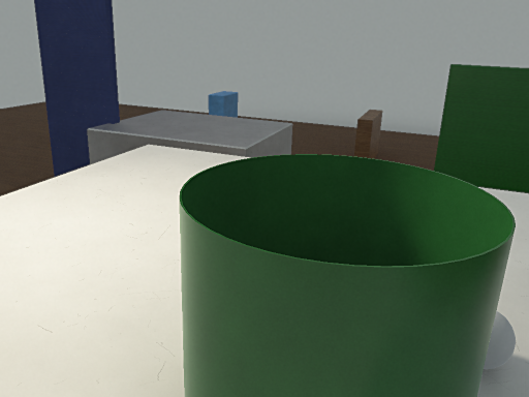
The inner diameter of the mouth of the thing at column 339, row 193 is 6.5in.
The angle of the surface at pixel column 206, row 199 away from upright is 0 degrees.
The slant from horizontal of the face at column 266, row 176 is 90 degrees.
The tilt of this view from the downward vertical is 71 degrees.
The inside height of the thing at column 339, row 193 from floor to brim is 5.4in.
